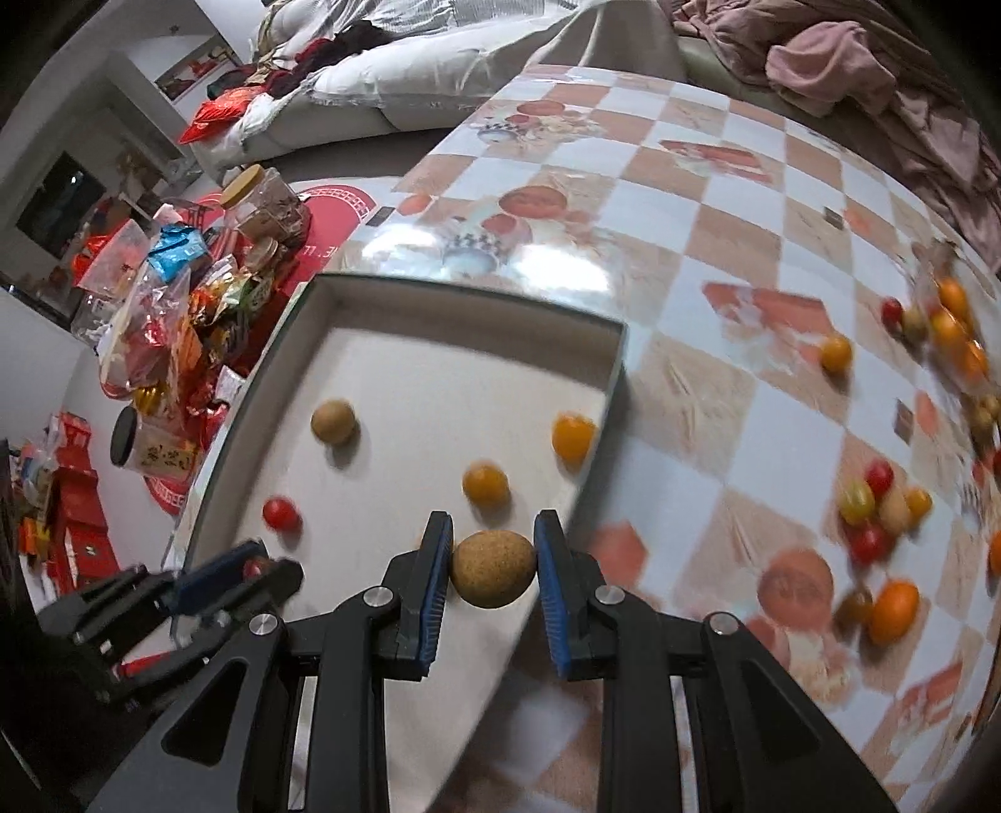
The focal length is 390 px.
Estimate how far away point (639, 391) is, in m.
0.19
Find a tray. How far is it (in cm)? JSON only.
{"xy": [450, 376], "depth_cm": 21.8}
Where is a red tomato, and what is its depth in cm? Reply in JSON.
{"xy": [279, 515], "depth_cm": 19.6}
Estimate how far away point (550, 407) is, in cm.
19.8
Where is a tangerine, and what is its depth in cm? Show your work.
Location: (575, 430)
Endpoints: (562, 460), (579, 414)
Span in the image = √((579 − 562)² + (460 − 414)²) = 49 px
Physical span ≈ 2.3 cm
Depth = focal length × physical span ÷ span in the image = 390 × 2.3 ÷ 49 = 18.3 cm
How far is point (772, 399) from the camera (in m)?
0.17
